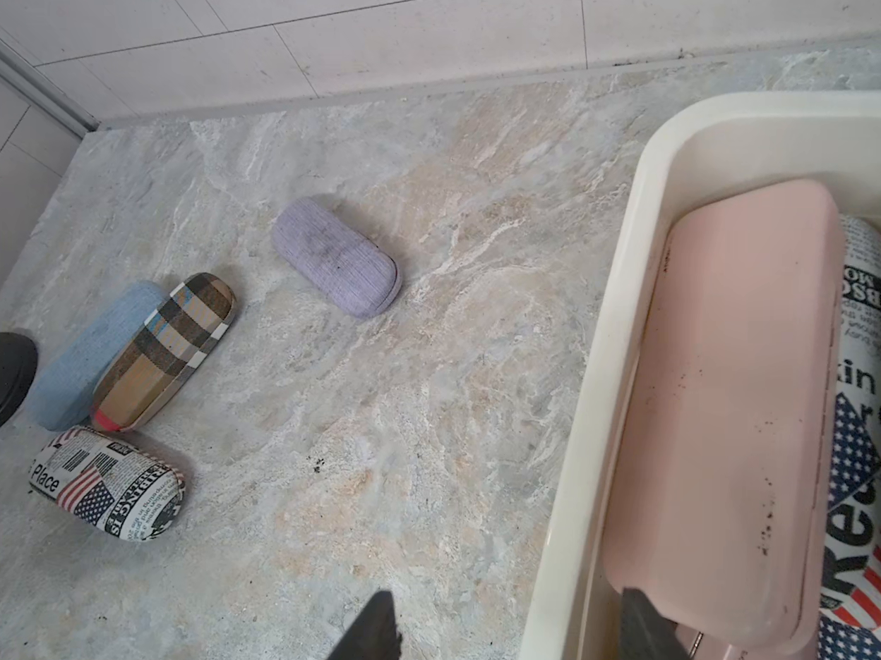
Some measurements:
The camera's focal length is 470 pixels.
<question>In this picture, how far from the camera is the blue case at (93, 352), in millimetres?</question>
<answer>Depth: 467 mm.</answer>
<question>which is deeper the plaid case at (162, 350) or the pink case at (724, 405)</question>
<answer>That would be the plaid case.</answer>
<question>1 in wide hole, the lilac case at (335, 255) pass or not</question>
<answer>Nope</answer>
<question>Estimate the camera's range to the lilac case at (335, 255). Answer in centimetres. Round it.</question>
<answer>It's 43 cm away.</answer>
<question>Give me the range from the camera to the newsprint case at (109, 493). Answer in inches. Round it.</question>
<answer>Estimated at 16 in.</answer>
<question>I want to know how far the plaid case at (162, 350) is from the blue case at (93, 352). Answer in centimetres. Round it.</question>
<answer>That's roughly 8 cm.</answer>
